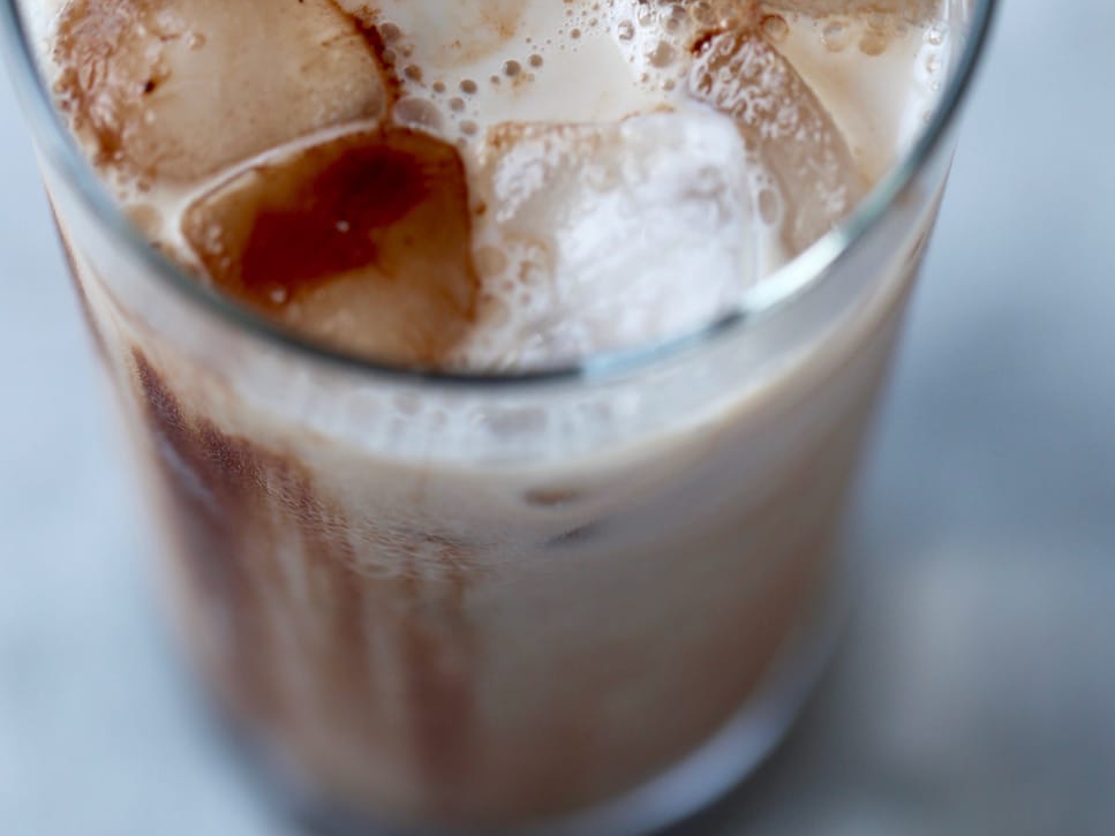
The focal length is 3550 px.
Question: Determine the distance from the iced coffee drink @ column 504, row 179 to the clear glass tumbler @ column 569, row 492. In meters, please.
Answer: 0.027m

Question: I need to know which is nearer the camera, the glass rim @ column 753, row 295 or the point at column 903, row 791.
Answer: The glass rim @ column 753, row 295

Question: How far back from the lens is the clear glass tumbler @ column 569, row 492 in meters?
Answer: 0.282m

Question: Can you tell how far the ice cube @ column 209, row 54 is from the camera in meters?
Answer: 0.293m

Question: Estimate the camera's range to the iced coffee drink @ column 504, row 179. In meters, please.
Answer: 0.291m

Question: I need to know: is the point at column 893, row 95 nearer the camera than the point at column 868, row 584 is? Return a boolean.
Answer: True

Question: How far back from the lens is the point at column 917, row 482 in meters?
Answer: 0.396m

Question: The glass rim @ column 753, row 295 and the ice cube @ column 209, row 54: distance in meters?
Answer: 0.055m

